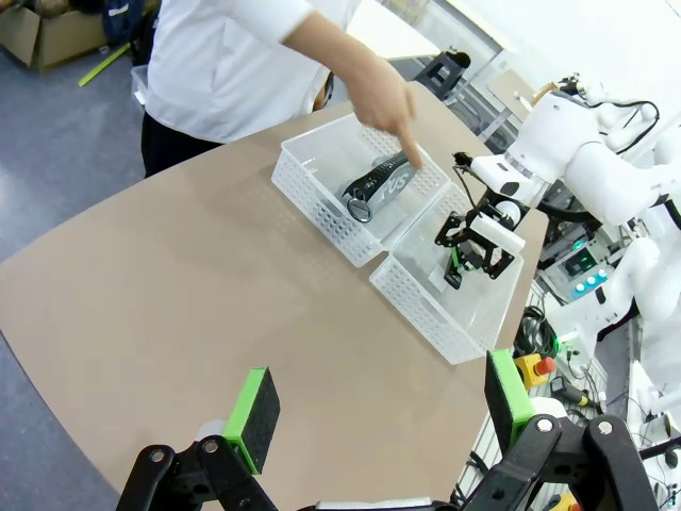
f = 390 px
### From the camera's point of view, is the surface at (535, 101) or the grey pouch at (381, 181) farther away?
the surface at (535, 101)

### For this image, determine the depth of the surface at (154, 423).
around 13.2 in

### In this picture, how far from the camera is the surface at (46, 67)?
around 56.0 in

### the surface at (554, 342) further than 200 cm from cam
no

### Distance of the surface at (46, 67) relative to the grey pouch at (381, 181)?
around 81.0 in

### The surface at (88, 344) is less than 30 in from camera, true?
yes

